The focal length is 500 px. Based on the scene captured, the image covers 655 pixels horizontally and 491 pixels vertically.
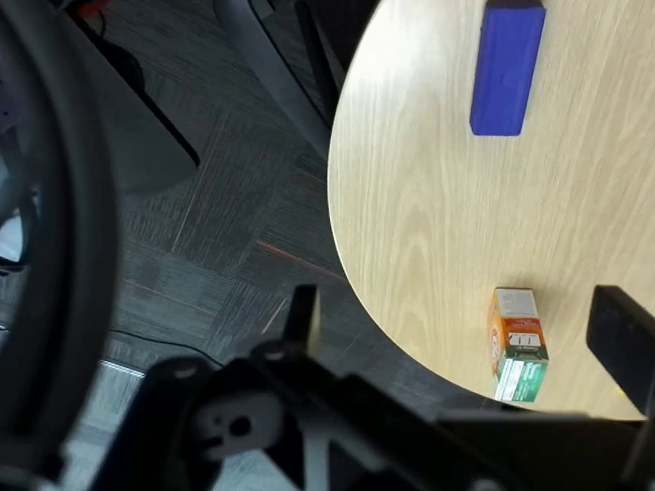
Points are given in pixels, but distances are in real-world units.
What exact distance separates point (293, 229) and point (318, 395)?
60.60 inches

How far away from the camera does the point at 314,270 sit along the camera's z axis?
1739 mm

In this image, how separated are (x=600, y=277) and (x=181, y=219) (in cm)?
129.9

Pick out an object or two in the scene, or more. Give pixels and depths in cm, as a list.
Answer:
- round wooden table (410, 204): 60.2 cm
- dark blue block (506, 76): 46.9 cm

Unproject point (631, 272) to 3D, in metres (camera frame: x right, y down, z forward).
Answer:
(0.400, 0.036, 0.635)

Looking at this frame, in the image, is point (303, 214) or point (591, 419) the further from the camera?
point (303, 214)

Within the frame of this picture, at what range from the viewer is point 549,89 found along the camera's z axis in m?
0.496

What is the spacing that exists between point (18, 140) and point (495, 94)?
0.516 metres

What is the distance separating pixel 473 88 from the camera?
1.629ft

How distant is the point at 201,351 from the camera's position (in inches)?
81.74

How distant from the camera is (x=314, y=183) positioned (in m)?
1.508

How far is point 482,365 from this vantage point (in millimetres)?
773

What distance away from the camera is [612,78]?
48.2 cm

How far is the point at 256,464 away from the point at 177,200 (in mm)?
1579

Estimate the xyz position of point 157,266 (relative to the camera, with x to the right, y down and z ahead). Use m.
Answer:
(-0.588, 0.072, 1.780)

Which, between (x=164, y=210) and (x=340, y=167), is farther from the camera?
(x=164, y=210)

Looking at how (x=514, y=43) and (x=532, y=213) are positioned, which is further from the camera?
(x=532, y=213)

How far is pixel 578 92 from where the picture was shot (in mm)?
495
